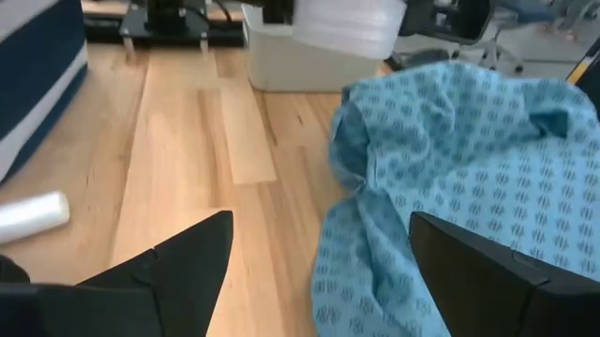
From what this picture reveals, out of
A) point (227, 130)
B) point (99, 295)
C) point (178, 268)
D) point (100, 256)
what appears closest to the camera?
point (99, 295)

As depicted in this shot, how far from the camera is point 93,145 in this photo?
29.3 centimetres

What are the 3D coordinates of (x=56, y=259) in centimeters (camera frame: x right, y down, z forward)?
(-16.8, 6.2, 20.8)

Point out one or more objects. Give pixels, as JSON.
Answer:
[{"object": "vial", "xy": [347, 22]}]

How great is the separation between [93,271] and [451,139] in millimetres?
318

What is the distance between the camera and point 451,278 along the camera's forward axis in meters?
0.083

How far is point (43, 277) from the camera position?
0.198 metres

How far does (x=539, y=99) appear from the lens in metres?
0.287

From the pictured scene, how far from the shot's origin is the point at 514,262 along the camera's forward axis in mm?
67

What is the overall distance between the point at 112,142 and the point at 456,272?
12.63 inches

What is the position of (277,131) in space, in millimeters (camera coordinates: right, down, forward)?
(-23, -46, 350)

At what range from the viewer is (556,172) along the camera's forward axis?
0.796 feet

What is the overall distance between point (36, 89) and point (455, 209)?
0.376m

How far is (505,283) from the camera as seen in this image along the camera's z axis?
6.5 centimetres

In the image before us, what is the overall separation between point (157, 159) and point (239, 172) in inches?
3.17

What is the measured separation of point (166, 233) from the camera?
0.771ft

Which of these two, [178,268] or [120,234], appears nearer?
[178,268]

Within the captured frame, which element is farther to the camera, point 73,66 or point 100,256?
point 73,66
